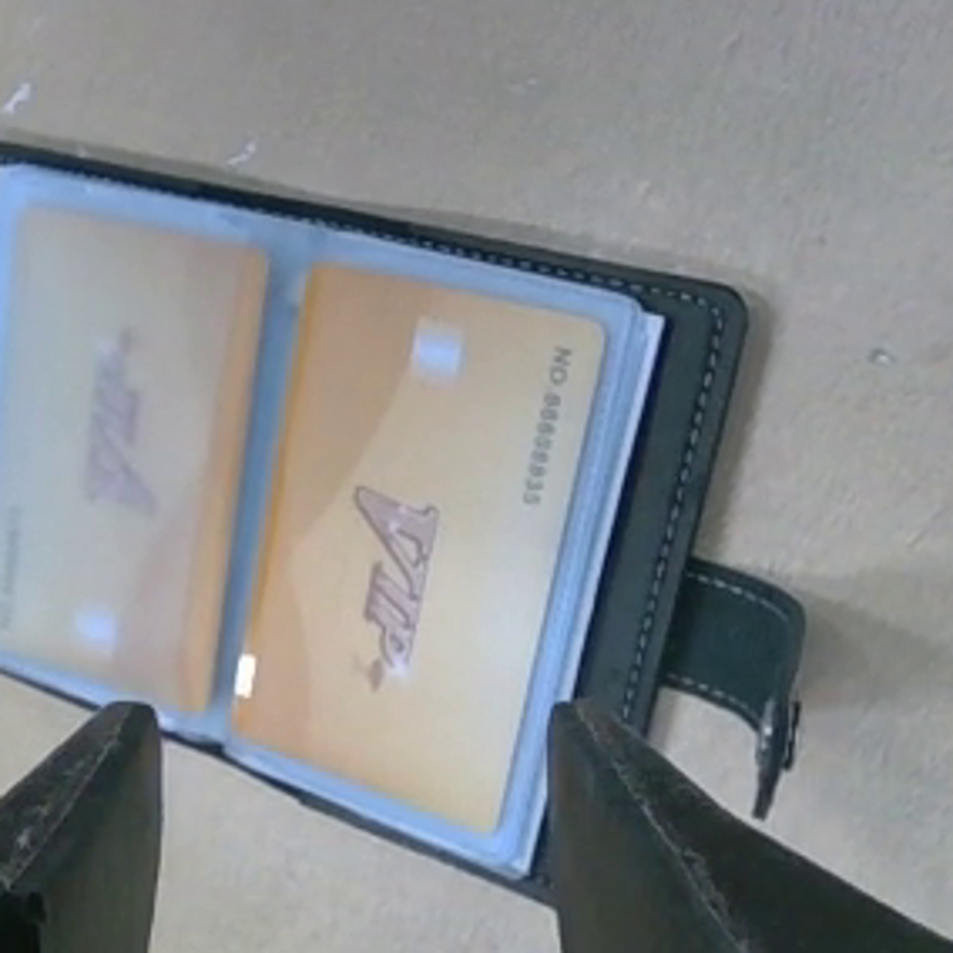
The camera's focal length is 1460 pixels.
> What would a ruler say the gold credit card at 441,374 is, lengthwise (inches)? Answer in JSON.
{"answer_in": 3.4}
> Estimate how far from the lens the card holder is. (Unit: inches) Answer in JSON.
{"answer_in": 9.8}
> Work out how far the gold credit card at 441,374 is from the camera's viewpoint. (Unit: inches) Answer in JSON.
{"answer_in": 9.3}
